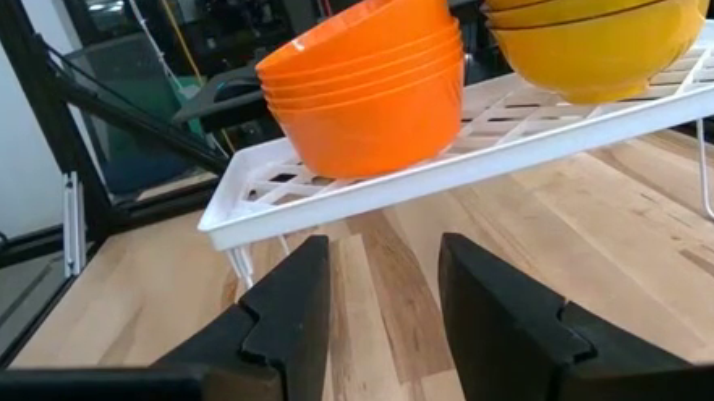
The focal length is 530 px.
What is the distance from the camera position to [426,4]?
0.257 meters

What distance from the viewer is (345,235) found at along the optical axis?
0.568 m

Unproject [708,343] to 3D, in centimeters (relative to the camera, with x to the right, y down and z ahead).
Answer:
(20.4, 8.3, 31.6)

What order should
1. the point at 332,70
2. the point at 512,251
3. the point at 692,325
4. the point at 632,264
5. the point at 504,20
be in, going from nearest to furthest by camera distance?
the point at 332,70 → the point at 504,20 → the point at 692,325 → the point at 632,264 → the point at 512,251

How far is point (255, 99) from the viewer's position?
1.210 metres

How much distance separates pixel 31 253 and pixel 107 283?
0.258 metres

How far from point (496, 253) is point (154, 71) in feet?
7.327

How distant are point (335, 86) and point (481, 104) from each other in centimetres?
15.5

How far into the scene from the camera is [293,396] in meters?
0.067

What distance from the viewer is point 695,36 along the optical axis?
0.270m

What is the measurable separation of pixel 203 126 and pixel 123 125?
0.480 metres

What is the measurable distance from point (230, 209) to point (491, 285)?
0.237m

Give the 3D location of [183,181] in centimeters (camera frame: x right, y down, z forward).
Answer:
(-29.5, -3.2, 87.7)

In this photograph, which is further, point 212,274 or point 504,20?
point 212,274

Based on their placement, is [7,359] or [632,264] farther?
[7,359]

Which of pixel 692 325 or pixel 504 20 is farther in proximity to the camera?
pixel 692 325

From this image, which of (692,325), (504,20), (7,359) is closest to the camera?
(504,20)

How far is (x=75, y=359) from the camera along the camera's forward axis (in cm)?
48.3

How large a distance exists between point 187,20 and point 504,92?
10.254ft

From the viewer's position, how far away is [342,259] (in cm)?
52.3

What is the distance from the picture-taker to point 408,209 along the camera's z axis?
58.5 centimetres

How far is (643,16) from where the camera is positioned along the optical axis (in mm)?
250

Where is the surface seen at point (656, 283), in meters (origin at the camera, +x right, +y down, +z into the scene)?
(0.207, 0.057, 0.373)
